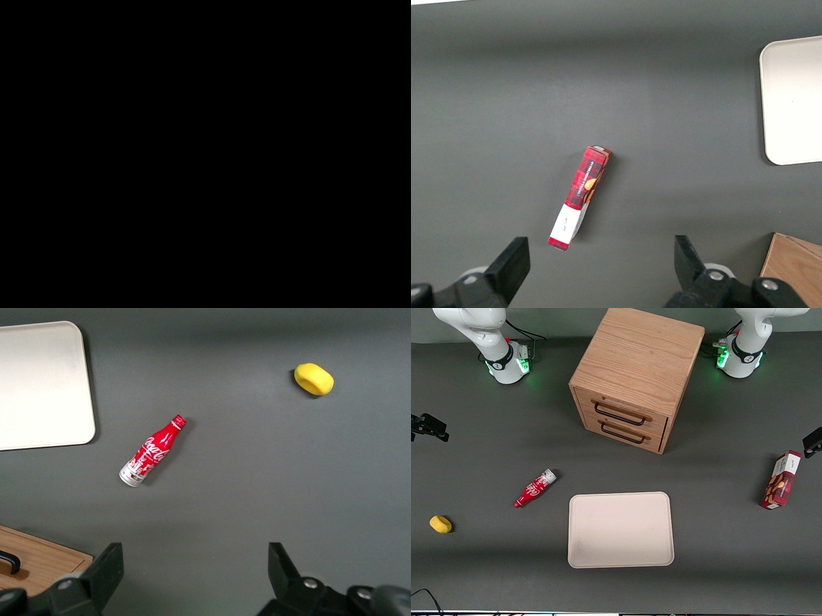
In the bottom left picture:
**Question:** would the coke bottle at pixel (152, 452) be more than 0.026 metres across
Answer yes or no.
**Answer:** yes

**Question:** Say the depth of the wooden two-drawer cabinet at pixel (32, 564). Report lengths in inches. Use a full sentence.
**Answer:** Along the camera's viewing axis, the wooden two-drawer cabinet at pixel (32, 564) is 21.2 inches out.

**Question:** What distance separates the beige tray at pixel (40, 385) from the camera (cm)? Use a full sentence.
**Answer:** The estimated depth of the beige tray at pixel (40, 385) from the camera is 56.6 centimetres.

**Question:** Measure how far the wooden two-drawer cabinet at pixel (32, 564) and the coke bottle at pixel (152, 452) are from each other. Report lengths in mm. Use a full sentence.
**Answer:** A straight line from the wooden two-drawer cabinet at pixel (32, 564) to the coke bottle at pixel (152, 452) would be 365 millimetres long.

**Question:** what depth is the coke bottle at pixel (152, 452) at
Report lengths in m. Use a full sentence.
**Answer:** Seen from the camera, the coke bottle at pixel (152, 452) lies at a depth of 0.519 metres.

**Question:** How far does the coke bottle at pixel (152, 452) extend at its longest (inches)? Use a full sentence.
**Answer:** At its longest, the coke bottle at pixel (152, 452) measures roughly 7.4 inches.

